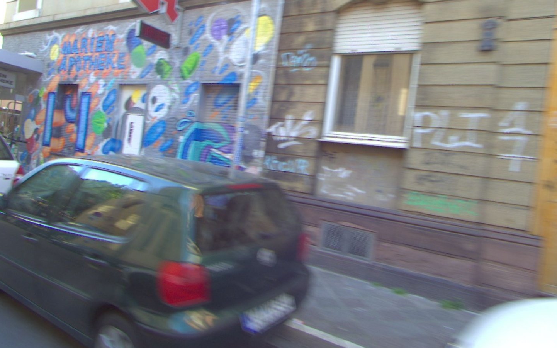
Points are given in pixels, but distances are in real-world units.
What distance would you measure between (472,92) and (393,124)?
137 cm

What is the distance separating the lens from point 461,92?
466 centimetres

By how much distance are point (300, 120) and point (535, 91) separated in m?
3.12

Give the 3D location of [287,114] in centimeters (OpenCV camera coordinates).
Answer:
(15, -90, 605)

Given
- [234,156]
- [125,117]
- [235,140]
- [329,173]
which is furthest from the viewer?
[125,117]

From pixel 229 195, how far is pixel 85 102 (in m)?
8.34

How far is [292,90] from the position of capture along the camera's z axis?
5982mm

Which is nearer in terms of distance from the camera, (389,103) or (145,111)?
(389,103)

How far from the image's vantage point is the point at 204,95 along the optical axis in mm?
7435

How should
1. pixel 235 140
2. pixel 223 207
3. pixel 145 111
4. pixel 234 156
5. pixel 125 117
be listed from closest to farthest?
1. pixel 223 207
2. pixel 234 156
3. pixel 235 140
4. pixel 145 111
5. pixel 125 117

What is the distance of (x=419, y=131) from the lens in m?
4.92

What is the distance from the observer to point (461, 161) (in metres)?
4.61

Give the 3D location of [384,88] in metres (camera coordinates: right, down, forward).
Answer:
(1.67, -1.30, 5.93)

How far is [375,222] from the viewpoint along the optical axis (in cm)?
509

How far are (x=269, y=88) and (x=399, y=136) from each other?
7.42ft

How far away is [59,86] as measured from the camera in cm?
1036

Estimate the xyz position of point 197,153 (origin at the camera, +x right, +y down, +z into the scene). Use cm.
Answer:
(-156, -39, 748)

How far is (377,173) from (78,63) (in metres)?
8.21

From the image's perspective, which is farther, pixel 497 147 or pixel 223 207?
pixel 497 147

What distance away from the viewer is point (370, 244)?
16.8 ft

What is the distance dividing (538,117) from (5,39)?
14.3 m

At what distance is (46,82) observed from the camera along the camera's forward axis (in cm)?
1069

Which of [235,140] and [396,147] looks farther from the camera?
[235,140]
